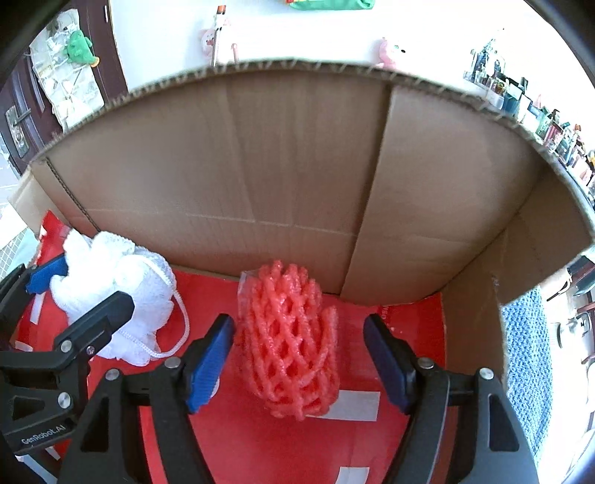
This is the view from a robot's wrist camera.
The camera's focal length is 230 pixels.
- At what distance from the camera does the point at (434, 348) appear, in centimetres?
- Roughly 12.2 centimetres.
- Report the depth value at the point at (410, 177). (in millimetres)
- 71 millimetres or so.
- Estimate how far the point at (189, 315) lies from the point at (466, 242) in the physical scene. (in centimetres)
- 18.5 centimetres
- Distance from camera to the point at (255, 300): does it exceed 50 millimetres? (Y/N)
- Y
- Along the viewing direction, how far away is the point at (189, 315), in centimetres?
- 15.5 centimetres, roughly.
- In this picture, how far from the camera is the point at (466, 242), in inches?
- Maybe 3.5 inches.
